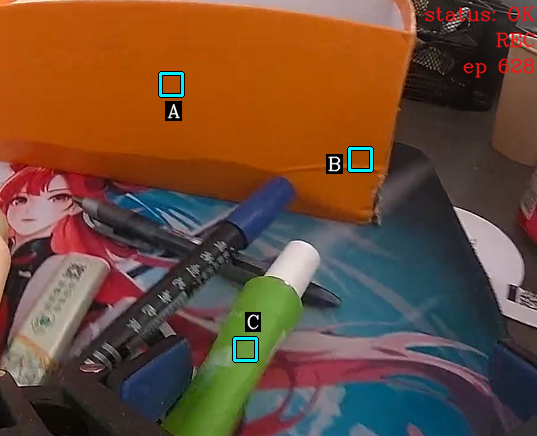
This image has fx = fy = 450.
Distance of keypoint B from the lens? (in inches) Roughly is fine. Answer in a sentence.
Keypoint B sits 9 inches from the camera.
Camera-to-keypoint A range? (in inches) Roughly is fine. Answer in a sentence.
The range from the camera to keypoint A is 8 inches.
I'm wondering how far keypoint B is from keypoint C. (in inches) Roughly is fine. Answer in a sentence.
Measured point to point, keypoint C and keypoint B are 5 inches apart.
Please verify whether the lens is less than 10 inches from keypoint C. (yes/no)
yes
